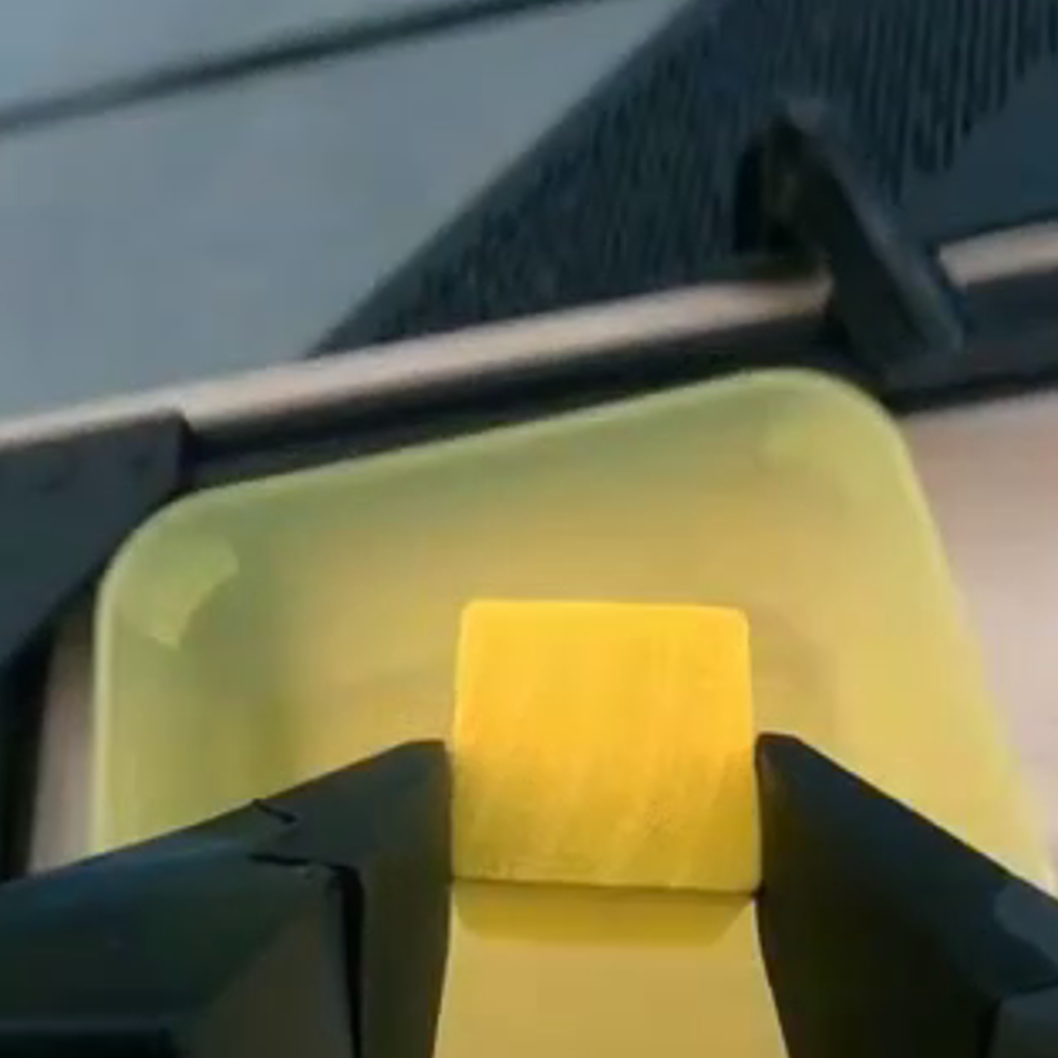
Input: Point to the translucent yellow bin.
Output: (247,581)
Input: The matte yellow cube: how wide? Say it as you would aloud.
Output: three centimetres
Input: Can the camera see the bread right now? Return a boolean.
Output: false
